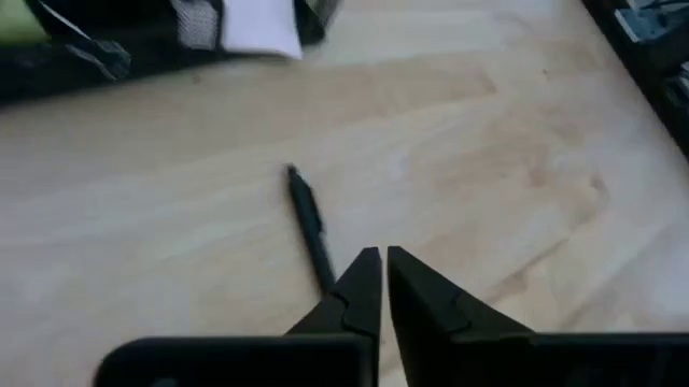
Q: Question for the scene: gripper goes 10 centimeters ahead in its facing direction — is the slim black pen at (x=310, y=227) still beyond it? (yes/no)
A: No
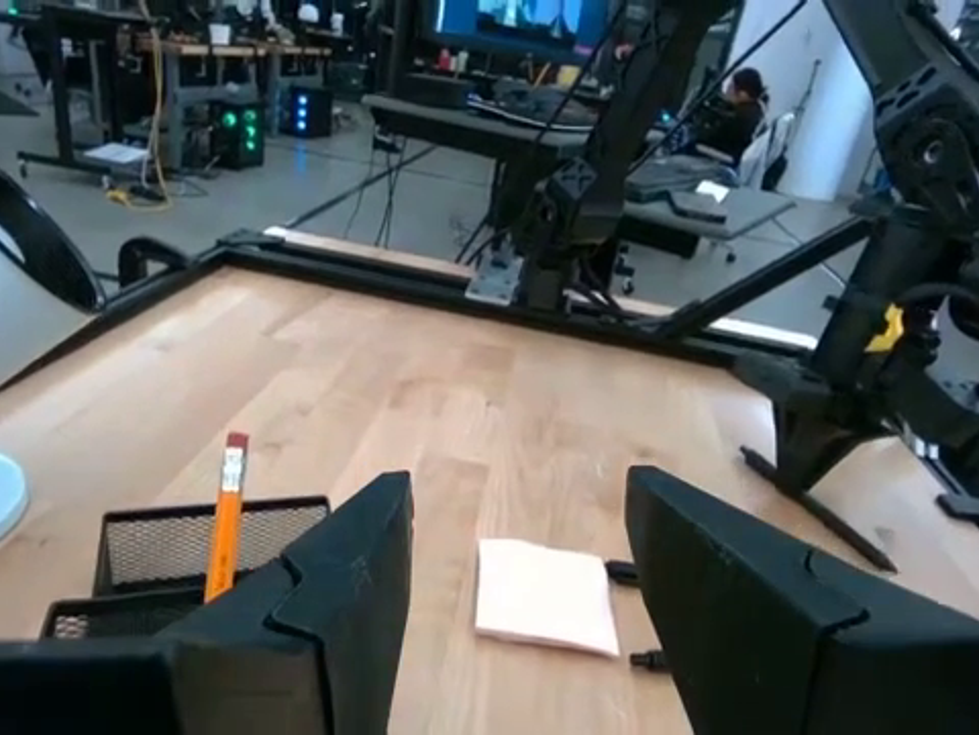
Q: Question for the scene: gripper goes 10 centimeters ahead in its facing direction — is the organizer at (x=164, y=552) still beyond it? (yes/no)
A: Yes
